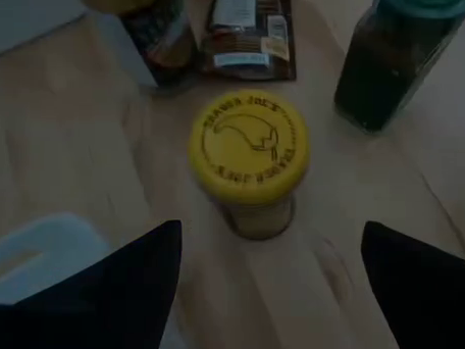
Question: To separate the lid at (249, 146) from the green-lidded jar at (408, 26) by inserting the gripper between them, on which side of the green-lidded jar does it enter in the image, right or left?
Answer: left

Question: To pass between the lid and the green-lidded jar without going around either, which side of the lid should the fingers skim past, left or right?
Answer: right

